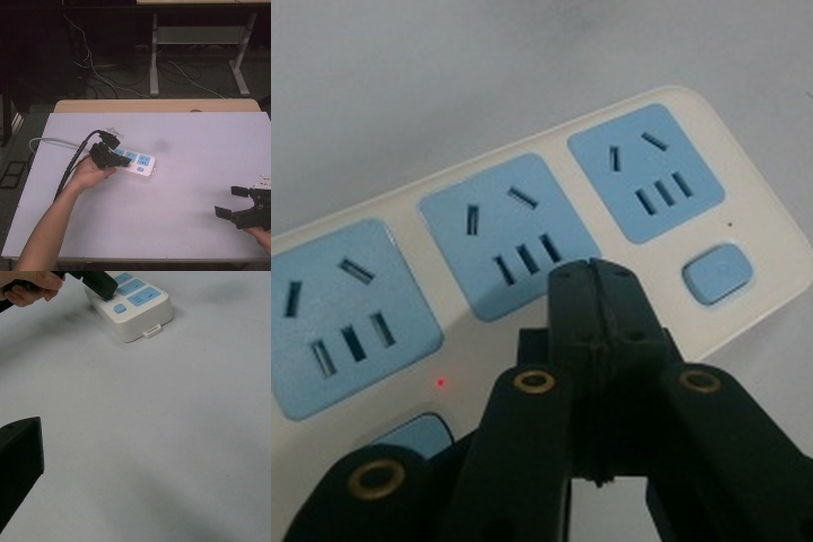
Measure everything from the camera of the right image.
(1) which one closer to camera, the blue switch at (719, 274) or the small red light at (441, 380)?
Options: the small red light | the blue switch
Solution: the small red light
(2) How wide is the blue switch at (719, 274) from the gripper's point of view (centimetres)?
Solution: 1.1 cm
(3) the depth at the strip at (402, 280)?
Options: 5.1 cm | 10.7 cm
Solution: 10.7 cm
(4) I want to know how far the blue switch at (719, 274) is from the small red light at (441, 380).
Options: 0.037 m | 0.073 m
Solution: 0.073 m
